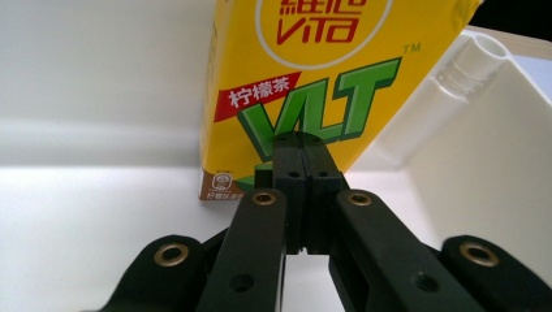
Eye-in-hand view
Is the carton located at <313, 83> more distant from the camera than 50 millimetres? Yes.
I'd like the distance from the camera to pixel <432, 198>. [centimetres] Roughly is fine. 16 centimetres.
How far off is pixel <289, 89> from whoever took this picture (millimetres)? I'd estimate 86 millimetres.
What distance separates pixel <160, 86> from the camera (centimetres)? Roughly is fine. Its depth is about 13 centimetres.
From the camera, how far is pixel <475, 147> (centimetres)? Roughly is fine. Approximately 14 centimetres.
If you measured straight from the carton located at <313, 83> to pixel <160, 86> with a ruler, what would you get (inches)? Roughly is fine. It's about 3 inches.
